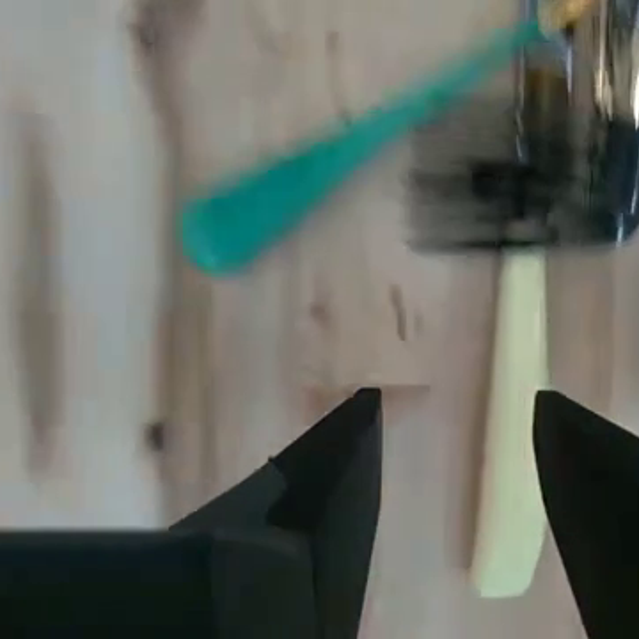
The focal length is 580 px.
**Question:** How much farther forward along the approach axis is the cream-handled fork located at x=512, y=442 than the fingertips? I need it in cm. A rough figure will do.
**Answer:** 5 centimetres

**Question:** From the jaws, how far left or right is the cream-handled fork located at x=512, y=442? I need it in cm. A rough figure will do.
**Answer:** 2 centimetres right

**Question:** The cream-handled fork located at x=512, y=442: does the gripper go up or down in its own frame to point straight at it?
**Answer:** down

